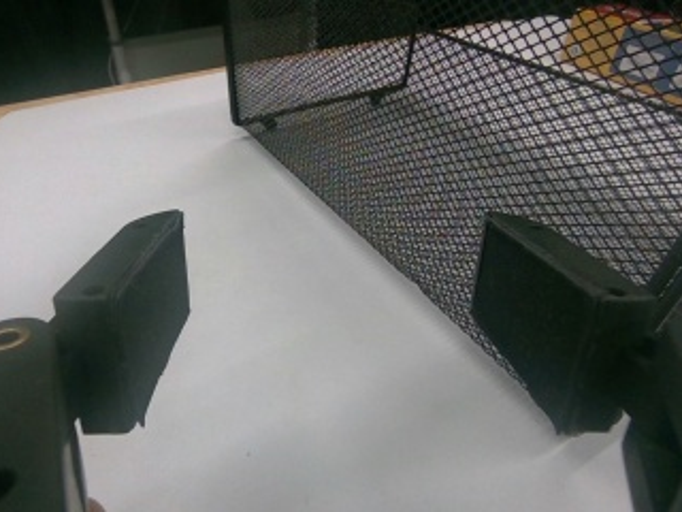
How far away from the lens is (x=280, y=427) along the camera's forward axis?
17.3 cm

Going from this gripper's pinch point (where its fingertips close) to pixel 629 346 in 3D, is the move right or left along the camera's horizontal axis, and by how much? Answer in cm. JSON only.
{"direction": "right", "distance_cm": 5.2}

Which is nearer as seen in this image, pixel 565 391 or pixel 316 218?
pixel 565 391

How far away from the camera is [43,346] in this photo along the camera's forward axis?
65mm

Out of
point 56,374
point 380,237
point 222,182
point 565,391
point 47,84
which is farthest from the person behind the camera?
point 47,84

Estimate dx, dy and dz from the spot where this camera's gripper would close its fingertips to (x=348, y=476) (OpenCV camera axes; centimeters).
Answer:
(0.7, 8.1, 5.3)

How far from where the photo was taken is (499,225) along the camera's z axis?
0.10m

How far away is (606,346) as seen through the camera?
8.0cm

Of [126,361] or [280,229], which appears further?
[280,229]

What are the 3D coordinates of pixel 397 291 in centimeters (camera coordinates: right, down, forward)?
(2.8, 1.8, 23.6)

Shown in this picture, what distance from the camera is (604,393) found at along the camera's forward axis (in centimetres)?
8.4

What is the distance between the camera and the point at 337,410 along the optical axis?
0.592 feet

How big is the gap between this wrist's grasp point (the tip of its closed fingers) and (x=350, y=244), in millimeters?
157

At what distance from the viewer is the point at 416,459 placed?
167 mm

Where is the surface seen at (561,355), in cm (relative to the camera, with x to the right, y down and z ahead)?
(3.9, 1.8, 8.6)

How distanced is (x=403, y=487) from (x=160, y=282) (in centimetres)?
11.6

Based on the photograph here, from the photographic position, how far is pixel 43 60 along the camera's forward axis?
145.0 cm

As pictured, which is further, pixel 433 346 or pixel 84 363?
pixel 433 346

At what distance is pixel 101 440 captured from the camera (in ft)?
0.54

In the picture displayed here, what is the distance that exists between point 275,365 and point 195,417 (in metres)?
0.04

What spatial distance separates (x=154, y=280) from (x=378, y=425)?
0.391ft

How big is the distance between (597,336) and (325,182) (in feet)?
0.80

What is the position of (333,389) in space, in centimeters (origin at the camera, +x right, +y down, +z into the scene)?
(-0.3, 5.4, 18.9)

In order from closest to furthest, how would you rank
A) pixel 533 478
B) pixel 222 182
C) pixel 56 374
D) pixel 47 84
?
pixel 56 374 < pixel 533 478 < pixel 222 182 < pixel 47 84

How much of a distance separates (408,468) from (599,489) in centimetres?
6.5

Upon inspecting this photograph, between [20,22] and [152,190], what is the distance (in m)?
1.55

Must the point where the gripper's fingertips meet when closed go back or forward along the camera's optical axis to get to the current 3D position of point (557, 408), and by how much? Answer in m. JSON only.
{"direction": "back", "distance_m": 0.020}
